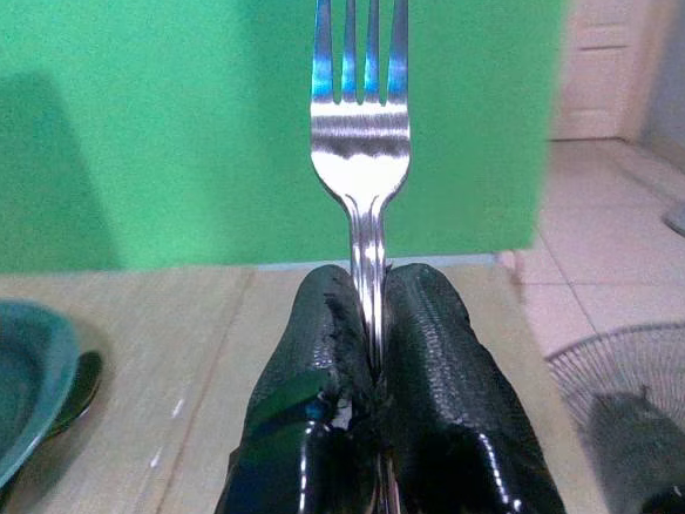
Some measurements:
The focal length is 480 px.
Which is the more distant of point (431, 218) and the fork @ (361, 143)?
point (431, 218)

